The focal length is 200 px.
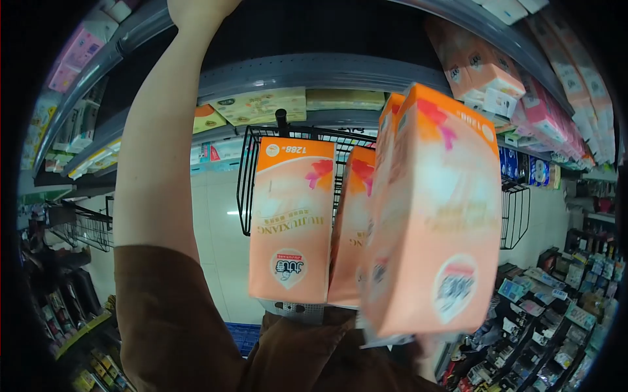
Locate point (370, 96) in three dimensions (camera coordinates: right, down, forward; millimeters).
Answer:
(174, -431, 655)

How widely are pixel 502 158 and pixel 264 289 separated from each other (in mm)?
1918

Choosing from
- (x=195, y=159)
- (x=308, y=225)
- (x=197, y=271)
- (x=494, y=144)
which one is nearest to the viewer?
(x=197, y=271)

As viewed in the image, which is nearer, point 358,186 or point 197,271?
point 197,271

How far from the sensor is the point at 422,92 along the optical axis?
21.1 cm

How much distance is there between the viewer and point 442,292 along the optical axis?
0.172 metres

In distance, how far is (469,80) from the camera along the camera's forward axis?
31.7cm

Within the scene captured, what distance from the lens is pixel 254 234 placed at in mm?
352

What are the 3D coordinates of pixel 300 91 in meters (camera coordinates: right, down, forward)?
(-0.066, -0.334, 0.491)

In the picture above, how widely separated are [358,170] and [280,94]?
33.3 centimetres

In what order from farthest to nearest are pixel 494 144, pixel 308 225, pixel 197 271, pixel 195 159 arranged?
pixel 195 159, pixel 308 225, pixel 494 144, pixel 197 271

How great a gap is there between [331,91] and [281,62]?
29.3 centimetres

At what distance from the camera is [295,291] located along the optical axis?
0.351 metres

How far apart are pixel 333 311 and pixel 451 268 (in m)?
0.309

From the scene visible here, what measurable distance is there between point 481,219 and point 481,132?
131mm

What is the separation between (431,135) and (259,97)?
0.482 metres

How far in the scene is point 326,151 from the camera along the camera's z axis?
1.281 ft

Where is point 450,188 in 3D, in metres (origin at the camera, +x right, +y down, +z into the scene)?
(0.138, -0.024, 0.187)

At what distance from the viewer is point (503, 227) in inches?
21.93

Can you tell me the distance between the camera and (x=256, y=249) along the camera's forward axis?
1.149ft

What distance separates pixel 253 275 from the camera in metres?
0.348

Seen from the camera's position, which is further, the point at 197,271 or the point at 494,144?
the point at 494,144
